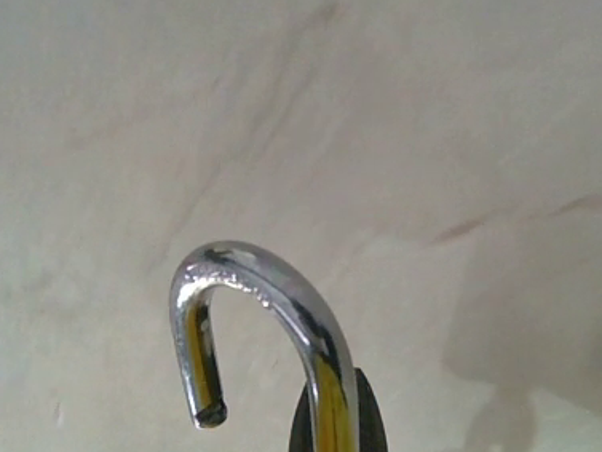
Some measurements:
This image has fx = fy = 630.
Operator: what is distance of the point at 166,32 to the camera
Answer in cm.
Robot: 16.8 centimetres
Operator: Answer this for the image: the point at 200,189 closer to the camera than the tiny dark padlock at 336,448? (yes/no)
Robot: no
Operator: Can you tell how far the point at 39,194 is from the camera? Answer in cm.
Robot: 21.1 centimetres
